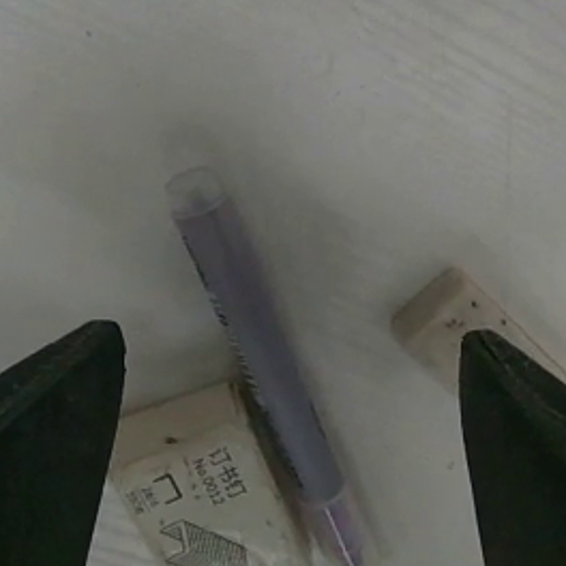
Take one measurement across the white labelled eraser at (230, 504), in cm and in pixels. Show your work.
Physical size ≈ 2.9 cm
Endpoints: (146, 541), (276, 484)
Size in the image = √((276 - 146)² + (541 - 484)²) = 142 px
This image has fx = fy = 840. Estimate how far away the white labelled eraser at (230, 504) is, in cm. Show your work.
Distance = focal length · physical size / size in the image = 840 · 2.9 / 142 = 17.2 cm
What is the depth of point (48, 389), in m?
0.112
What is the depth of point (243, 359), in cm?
17.2
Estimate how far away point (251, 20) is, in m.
0.153
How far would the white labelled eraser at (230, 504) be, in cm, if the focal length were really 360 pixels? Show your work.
Distance = focal length · physical size / size in the image = 360 · 2.9 / 142 = 7.4 cm
